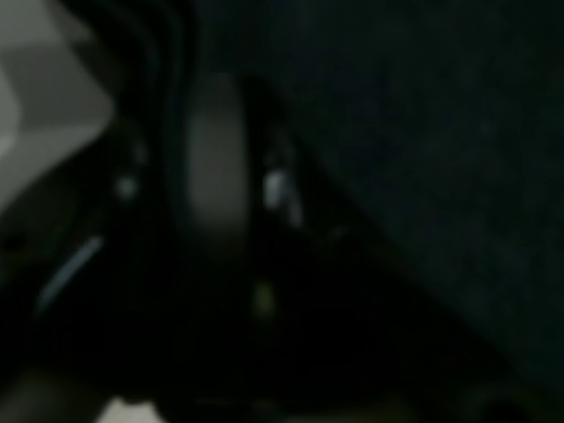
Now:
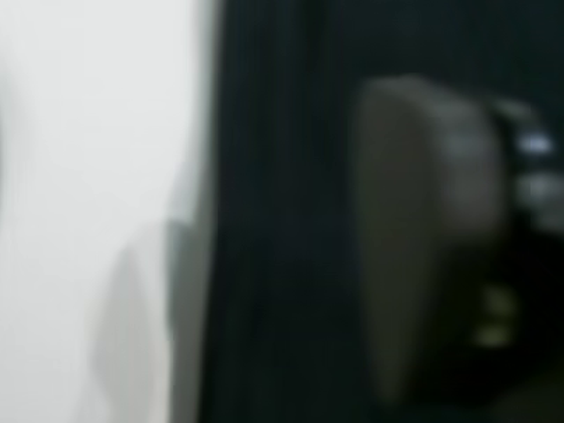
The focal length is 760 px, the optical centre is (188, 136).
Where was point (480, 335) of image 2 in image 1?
on the gripper
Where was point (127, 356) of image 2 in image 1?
out of view
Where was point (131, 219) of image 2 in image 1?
out of view
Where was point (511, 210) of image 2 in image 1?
on the gripper
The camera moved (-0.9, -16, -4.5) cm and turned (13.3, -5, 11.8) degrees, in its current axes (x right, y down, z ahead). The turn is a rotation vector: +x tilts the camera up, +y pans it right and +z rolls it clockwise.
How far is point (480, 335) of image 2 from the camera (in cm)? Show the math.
Same point in image 1: it moves with the camera, so can't triangulate
Depth by eye ≈ 8.3 cm
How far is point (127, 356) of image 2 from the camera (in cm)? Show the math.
Same point in image 1: out of view, so can't triangulate
Depth by eye ≈ 18.2 cm
